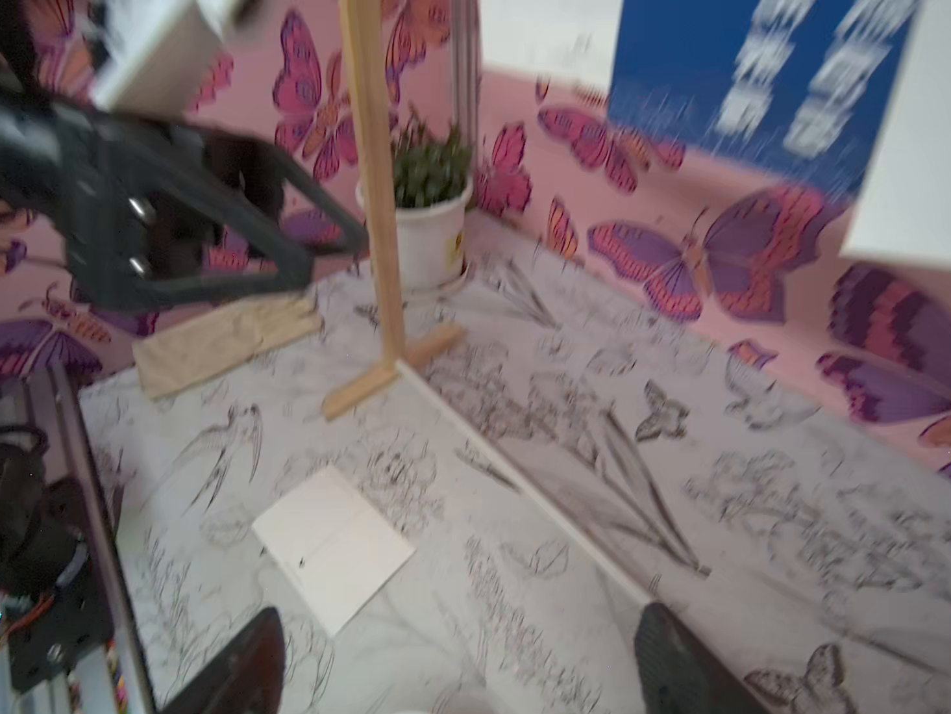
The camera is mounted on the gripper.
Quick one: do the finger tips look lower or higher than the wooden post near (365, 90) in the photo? lower
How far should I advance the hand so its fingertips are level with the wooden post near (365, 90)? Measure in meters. 0.336 m
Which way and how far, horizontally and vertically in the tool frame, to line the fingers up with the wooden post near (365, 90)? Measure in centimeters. 7.8 cm left and 12.5 cm up
